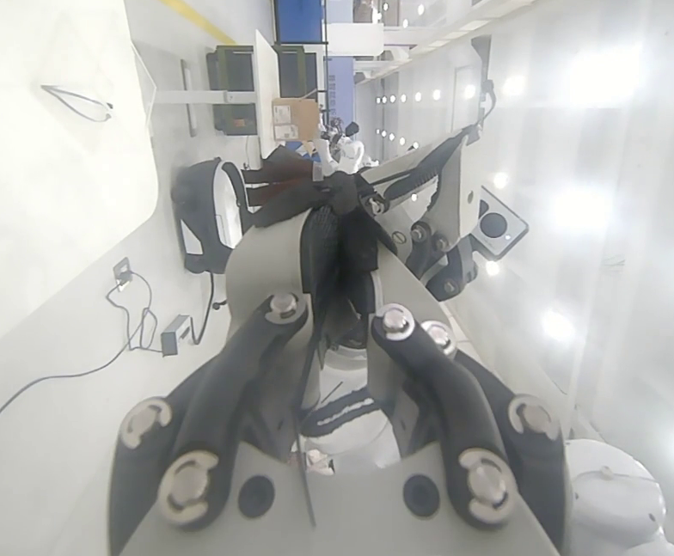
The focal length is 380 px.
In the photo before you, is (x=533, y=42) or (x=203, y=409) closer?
(x=203, y=409)

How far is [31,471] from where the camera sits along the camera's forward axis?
1250mm

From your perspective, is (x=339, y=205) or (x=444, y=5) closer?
(x=339, y=205)

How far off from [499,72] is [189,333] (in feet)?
19.771

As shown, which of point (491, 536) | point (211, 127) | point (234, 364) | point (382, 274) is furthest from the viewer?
point (211, 127)

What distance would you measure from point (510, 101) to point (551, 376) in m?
4.128

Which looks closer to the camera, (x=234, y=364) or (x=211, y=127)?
(x=234, y=364)

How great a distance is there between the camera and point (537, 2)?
486.1 cm

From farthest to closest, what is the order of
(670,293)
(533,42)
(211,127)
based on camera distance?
(533,42) > (670,293) > (211,127)

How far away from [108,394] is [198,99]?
1.361 meters

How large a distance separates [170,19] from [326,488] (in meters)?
2.759

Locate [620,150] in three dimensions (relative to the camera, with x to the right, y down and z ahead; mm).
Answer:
(3273, -1493, 4136)

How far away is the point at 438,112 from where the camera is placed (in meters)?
6.864

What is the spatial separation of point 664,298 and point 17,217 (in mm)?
5267

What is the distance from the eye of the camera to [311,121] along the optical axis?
211.4 cm

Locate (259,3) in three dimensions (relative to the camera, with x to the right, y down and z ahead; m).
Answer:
(-1.045, -3.700, 4.677)

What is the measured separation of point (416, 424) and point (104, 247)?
0.402 m

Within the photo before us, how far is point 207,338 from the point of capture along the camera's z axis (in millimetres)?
2808

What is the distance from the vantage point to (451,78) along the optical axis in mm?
6649

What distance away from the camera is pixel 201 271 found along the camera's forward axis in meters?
2.410

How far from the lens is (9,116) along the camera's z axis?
0.268 m

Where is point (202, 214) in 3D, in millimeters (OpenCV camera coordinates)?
(-749, -377, 2135)

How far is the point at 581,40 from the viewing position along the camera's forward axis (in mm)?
4326
